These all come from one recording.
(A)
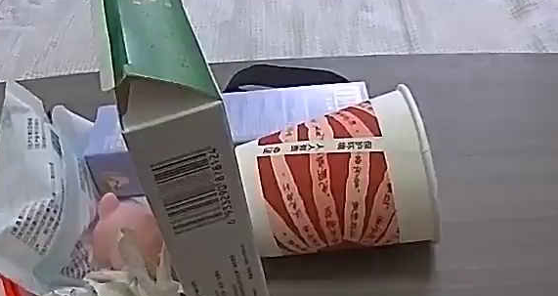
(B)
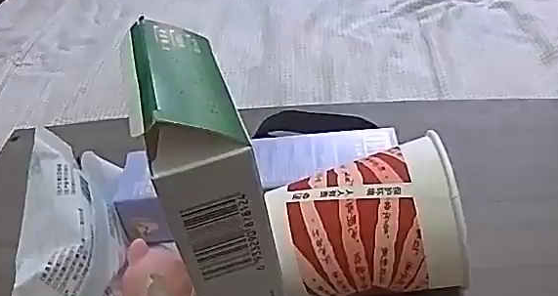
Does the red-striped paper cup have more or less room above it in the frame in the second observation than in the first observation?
more
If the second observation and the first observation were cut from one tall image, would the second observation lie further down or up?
up
